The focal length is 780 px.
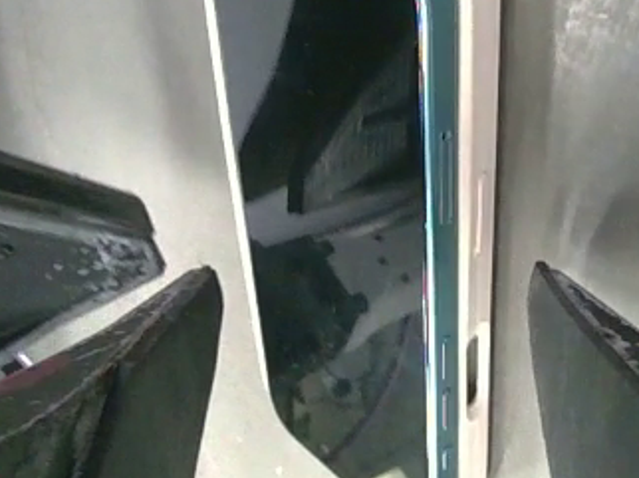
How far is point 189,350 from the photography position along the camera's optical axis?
0.130 metres

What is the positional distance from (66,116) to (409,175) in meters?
0.180

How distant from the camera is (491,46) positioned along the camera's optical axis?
0.462 ft

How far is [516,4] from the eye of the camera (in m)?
0.136

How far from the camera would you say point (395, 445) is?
19.1cm

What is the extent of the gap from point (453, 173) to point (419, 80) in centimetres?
2.0

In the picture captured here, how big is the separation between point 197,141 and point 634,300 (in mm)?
135

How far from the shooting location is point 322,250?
182mm

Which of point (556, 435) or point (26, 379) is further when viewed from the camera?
point (556, 435)

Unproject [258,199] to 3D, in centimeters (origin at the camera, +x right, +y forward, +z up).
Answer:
(-1.5, 19.4, 1.0)

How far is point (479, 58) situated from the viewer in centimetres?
13.8

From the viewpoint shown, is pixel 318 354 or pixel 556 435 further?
pixel 318 354

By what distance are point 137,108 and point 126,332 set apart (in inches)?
5.88

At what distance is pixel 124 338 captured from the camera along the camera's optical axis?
0.110 meters

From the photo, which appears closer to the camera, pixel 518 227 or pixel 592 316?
pixel 592 316

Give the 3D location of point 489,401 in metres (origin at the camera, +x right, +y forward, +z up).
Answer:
(0.041, 0.187, -0.039)

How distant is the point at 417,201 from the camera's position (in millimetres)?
150
